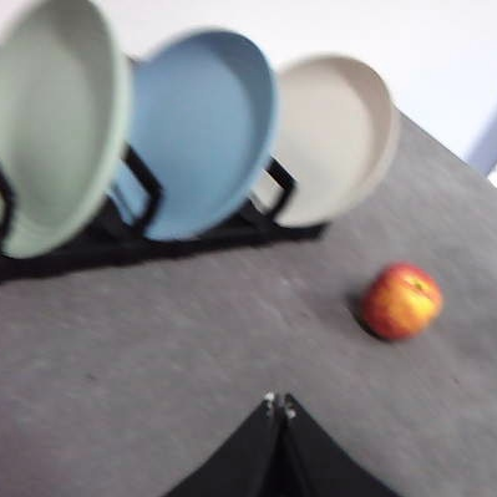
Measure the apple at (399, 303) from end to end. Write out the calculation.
Physical size ≈ 7.7 cm
Endpoints: (375, 332), (426, 274)
Apparent size = √((426 - 375)² + (332 - 274)²) = 77 px
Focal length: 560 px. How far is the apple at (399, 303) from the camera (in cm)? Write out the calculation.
Distance = focal length · physical size / apparent size = 560 · 7.7 / 77 = 56.0 cm
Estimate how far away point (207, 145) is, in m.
0.51
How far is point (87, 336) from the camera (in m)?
0.43
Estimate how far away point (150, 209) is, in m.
0.48
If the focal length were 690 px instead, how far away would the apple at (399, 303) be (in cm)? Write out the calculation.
Distance = focal length · physical size / apparent size = 690 · 7.7 / 77 = 69.0 cm
